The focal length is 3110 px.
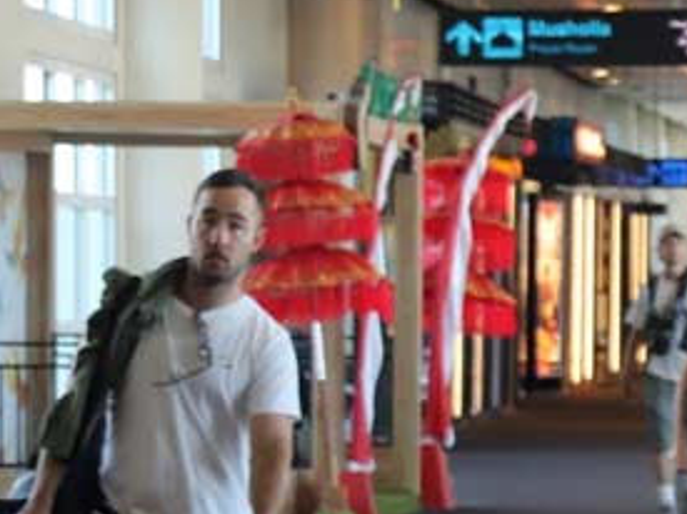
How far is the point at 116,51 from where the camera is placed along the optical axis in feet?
77.4

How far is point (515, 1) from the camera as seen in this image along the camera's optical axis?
34.4 metres

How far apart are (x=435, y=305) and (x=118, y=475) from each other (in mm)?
14722

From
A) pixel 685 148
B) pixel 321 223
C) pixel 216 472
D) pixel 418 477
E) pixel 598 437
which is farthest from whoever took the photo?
pixel 685 148

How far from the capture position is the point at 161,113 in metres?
18.1

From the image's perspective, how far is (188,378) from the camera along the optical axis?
22.7 feet

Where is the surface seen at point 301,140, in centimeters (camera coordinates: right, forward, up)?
(-23, 1741, 65)

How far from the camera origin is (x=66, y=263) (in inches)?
895

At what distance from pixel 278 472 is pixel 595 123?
4193 cm

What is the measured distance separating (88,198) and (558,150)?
585 inches

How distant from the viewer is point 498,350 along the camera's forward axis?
3595 cm

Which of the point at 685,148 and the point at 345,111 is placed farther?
the point at 685,148

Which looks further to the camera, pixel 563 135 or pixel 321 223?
pixel 563 135

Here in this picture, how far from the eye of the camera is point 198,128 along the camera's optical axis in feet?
60.5

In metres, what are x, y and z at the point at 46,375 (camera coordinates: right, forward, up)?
(-1.89, 20.01, -0.76)

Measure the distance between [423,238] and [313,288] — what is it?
4386 millimetres

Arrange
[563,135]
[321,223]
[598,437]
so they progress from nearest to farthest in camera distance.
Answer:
1. [321,223]
2. [598,437]
3. [563,135]

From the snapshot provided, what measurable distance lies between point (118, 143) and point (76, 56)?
3.00 meters

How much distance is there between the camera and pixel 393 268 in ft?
68.2

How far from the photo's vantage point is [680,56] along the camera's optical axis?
999 inches

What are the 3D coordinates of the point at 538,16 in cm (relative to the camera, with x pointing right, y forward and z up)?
(159, 2546, 197)

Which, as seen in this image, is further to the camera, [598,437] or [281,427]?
[598,437]

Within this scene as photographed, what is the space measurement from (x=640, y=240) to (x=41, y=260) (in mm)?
37725
